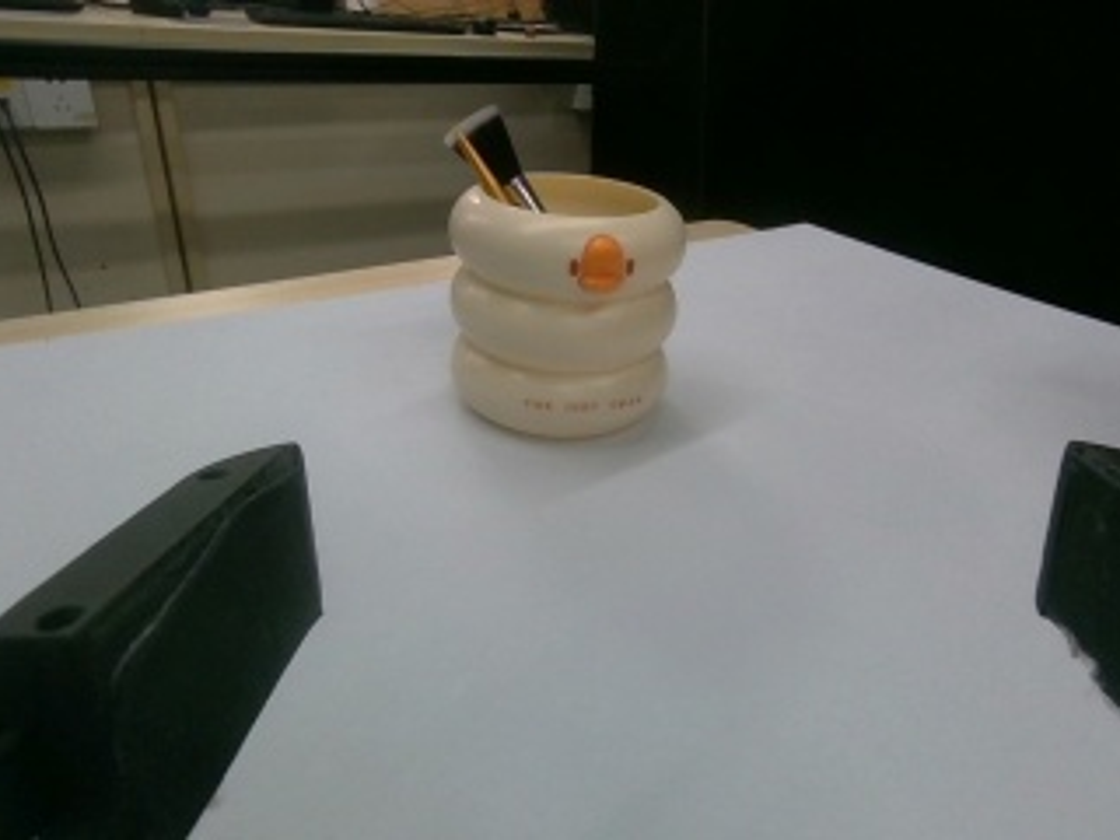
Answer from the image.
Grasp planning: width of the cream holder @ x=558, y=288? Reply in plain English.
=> Around 0.095 m across.
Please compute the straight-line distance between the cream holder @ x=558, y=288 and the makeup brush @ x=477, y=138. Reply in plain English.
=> I get 0.079 m.
